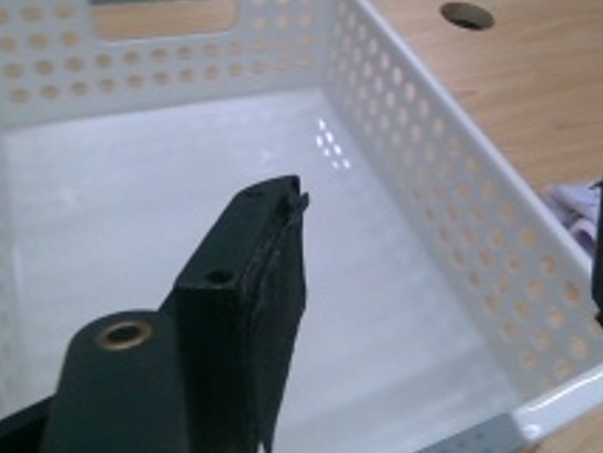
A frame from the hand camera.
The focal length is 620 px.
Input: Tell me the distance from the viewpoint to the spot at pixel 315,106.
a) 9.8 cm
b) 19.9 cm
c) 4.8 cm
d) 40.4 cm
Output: d)
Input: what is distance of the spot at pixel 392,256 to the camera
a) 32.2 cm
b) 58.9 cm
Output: a)
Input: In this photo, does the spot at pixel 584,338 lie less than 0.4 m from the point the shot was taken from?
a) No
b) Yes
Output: b)
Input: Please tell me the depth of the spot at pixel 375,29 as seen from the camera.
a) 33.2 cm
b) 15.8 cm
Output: a)
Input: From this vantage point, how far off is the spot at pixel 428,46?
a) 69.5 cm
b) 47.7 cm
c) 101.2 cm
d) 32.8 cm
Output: b)
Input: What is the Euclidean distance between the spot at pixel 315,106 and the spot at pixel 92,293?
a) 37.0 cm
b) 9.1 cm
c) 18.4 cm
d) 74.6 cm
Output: c)
